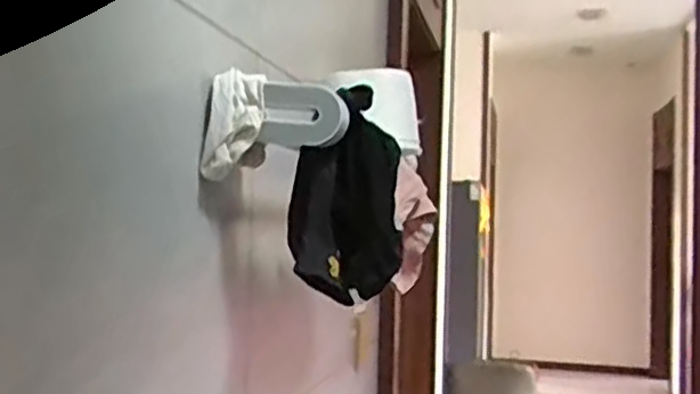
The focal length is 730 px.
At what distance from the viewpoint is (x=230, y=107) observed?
2.017 feet

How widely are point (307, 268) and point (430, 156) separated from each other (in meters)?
1.808

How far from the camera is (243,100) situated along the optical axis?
0.616m

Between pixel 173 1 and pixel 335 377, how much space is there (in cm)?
85.5

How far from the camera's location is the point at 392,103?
91.9cm

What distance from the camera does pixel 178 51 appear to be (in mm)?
576

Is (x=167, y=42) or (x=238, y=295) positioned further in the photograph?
(x=238, y=295)

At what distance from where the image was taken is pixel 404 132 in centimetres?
93.6

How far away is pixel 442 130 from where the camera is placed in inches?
92.54

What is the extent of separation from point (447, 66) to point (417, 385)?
1041 mm

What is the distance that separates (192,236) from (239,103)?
0.120 metres

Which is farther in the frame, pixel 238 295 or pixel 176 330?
pixel 238 295

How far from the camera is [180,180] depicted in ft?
1.966

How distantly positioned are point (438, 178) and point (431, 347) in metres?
0.569

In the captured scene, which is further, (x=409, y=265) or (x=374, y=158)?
(x=409, y=265)

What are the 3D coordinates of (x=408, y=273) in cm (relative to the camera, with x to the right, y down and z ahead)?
(6.1, 8.0, 76.2)

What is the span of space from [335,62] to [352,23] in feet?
0.273

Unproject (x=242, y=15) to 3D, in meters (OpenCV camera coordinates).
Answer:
(-0.103, -0.174, 0.700)

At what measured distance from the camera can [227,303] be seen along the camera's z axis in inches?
27.54

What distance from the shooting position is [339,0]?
1391mm

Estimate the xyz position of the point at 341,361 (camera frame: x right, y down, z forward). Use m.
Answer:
(-0.015, 0.283, 1.255)

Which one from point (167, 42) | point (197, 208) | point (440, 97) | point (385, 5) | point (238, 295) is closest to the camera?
point (167, 42)

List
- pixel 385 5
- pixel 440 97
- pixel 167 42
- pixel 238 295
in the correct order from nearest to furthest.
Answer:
pixel 167 42
pixel 238 295
pixel 385 5
pixel 440 97
